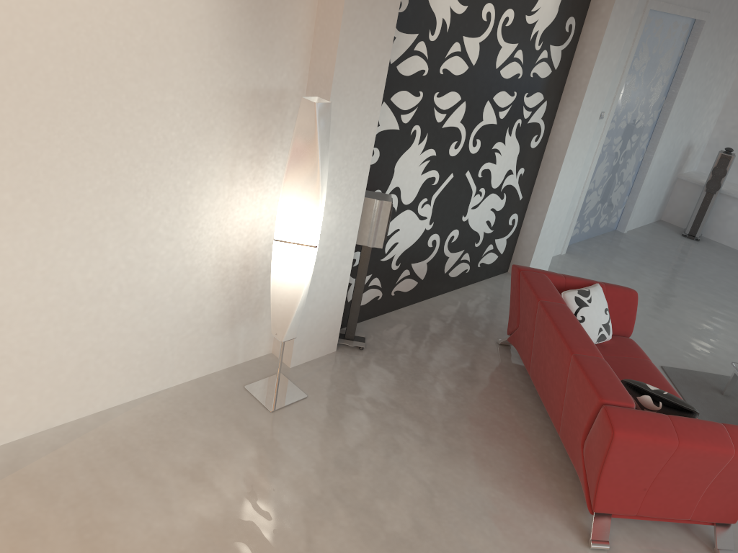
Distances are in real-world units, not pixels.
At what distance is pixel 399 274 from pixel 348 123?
5.34 feet

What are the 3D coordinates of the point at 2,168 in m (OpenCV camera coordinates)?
(-1.49, -0.44, 2.59)

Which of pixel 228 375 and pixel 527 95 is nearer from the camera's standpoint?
pixel 228 375

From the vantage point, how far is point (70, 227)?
2903 mm

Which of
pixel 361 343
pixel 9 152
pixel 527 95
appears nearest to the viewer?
pixel 9 152

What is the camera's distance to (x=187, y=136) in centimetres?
311

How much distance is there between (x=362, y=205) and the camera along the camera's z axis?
3.93 m

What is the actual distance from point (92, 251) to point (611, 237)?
624cm

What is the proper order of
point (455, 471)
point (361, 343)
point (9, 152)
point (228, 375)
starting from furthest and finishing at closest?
point (361, 343) > point (228, 375) > point (455, 471) > point (9, 152)

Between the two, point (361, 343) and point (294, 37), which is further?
point (361, 343)

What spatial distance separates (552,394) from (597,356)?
0.43 meters

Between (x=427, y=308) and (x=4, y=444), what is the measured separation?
311 cm

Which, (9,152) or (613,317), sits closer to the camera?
(9,152)

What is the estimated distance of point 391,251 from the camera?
470cm

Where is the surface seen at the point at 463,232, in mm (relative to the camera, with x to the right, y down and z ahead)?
(776, -360, 5275)

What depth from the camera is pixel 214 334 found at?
3818mm

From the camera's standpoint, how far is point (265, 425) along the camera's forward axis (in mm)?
3607

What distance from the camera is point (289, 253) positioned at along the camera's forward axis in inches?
132

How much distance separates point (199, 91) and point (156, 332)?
1.33m

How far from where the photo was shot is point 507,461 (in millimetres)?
3699

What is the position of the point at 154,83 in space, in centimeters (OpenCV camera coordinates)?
(-97, -87, 288)

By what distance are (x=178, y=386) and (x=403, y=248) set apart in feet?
6.27

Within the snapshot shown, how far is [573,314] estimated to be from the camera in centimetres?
391
